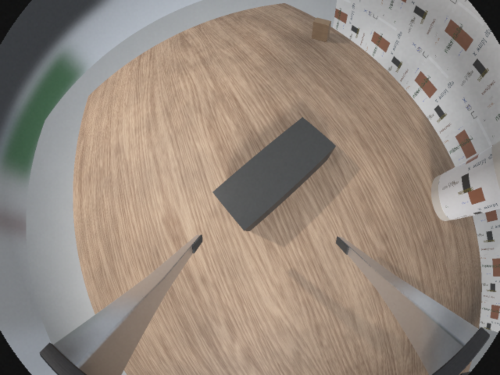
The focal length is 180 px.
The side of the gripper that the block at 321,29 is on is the right.
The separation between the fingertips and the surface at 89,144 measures 40 cm.
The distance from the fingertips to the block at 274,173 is 6 cm.
